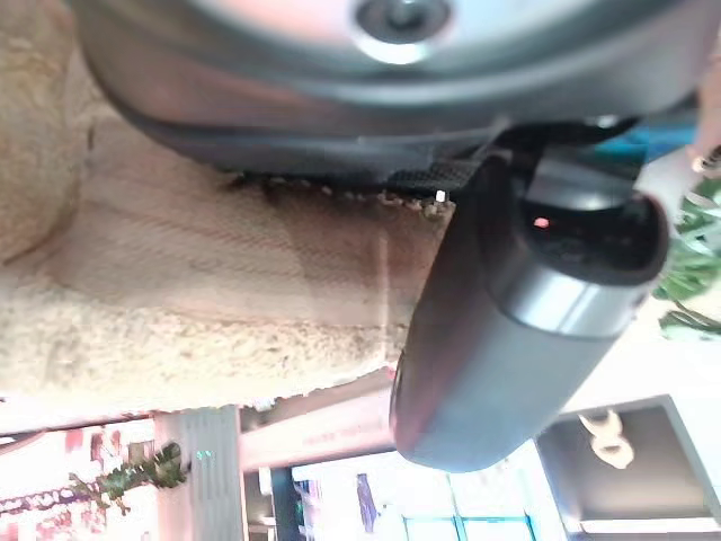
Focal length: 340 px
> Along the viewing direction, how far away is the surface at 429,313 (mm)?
81mm
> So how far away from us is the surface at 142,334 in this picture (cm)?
8.5cm
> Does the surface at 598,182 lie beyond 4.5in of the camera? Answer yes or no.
No
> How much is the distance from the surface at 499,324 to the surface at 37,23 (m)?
0.109m
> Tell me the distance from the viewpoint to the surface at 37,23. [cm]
6.6cm
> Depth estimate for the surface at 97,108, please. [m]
0.076m
